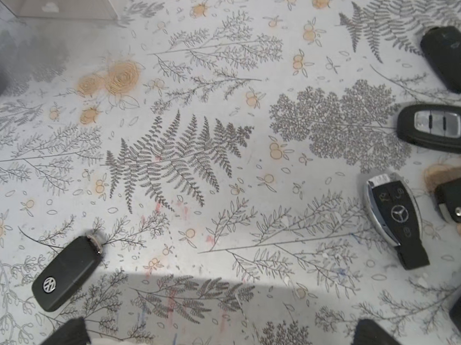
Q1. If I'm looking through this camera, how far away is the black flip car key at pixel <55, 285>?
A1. About 24.7 centimeters.

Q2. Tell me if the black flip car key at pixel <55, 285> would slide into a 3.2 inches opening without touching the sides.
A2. Yes.

